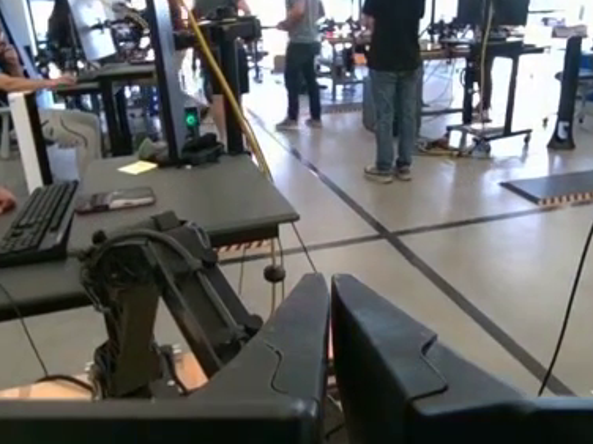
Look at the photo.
how far past the spot at (473, 340) is the spot at (35, 74), depth-wise
A rough figure will do. About 4 feet.
how far past the spot at (410, 114) is the spot at (478, 90), depth-wise
A rough figure will do. About 3 feet.
how far past the spot at (32, 205) is the spot at (467, 85), depth-wise
A rough figure will do. About 11 feet.
Determine the distance from the spot at (450, 172) to the spot at (467, 85). A rough figure will do. About 3 feet.
Could you estimate how far the spot at (450, 172) is from the camera? A rough figure will do. About 14 feet.
Quick check: how far is the spot at (35, 74) from the spot at (410, 114)? A rough figure will do. About 9 feet.
Distance, the spot at (478, 90) to the spot at (32, 205)? A rough figure will do. About 15 feet.
